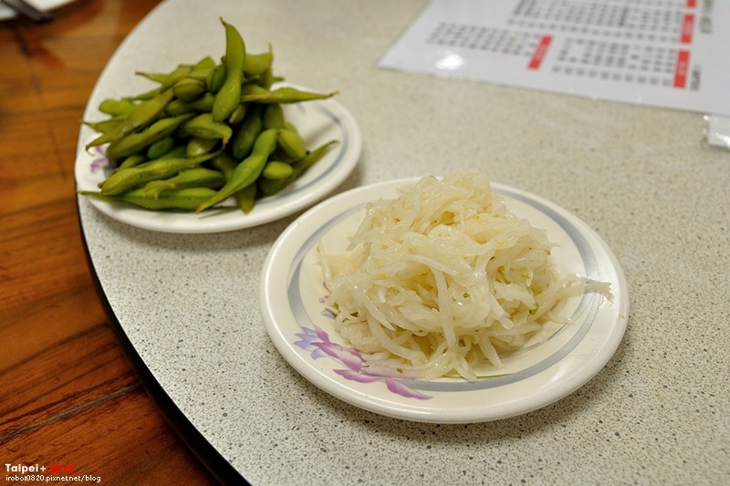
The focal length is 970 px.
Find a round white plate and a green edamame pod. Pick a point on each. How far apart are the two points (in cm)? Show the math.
Round white plate: at (441, 395), depth: about 39.7 cm
Green edamame pod: at (161, 201), depth: about 52.1 cm
Offset in the image plane: about 16.4 cm
Depth offset = 52.1 - 39.7 = 12.4 cm
Distance = sqrt(offset in the image plane^2 + depth offset^2) = sqrt(16.4^2 + 12.4^2) = 20.6 cm
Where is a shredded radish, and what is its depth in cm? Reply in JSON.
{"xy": [443, 280], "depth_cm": 42.1}
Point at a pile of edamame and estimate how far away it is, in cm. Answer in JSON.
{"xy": [205, 136], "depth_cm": 53.9}
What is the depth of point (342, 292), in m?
0.44
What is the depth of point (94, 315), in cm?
51.1
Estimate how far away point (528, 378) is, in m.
0.40
